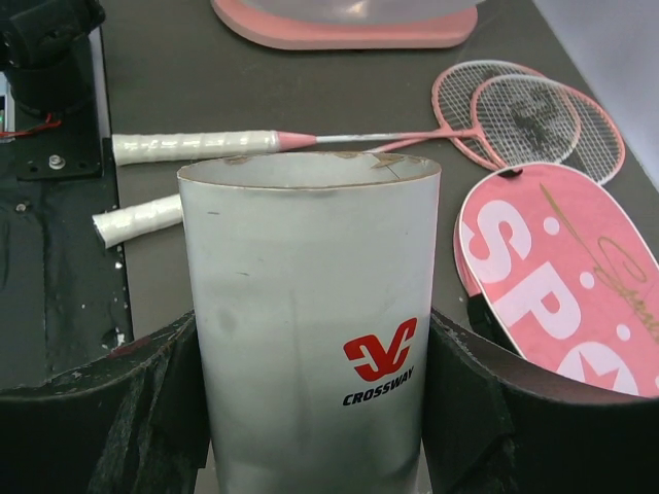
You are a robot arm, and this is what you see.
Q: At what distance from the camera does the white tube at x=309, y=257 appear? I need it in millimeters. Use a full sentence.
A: The estimated depth of the white tube at x=309, y=257 from the camera is 77 millimeters.
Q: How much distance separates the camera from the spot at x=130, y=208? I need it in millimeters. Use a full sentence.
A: The distance from the camera to the spot at x=130, y=208 comes out to 360 millimeters.
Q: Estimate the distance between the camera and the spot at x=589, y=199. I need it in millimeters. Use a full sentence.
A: The distance between the lens and the spot at x=589, y=199 is 480 millimeters.
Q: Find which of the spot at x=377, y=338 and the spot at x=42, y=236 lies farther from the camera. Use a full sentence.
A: From the camera's viewpoint, the farther of the spot at x=377, y=338 and the spot at x=42, y=236 is the spot at x=42, y=236.
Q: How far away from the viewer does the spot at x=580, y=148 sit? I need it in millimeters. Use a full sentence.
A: Relative to the camera, the spot at x=580, y=148 sits at a depth of 558 millimeters.
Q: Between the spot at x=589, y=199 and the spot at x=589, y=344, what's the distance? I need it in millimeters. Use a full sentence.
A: In the real scene, the spot at x=589, y=199 and the spot at x=589, y=344 are separated by 175 millimeters, point to point.
